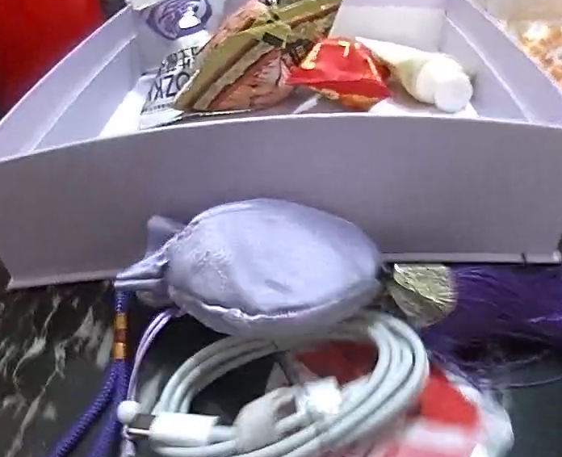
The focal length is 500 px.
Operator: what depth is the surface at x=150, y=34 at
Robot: About 32.9 centimetres from the camera.
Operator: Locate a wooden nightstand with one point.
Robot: This photo doesn't show any wooden nightstand.
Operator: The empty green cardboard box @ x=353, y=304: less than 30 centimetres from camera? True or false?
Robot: I can't find the empty green cardboard box in this picture.
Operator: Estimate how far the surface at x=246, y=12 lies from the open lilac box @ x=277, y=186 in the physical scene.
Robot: About 12.9 centimetres.
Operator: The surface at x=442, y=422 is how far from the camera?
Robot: The camera is 11.0 centimetres from the surface at x=442, y=422.
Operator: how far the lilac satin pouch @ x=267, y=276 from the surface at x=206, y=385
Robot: It's about 4.1 centimetres.
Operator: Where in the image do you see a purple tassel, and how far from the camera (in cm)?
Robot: x=526, y=316, 13.8 centimetres
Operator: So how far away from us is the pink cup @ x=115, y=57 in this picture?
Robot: I can't spot any pink cup.
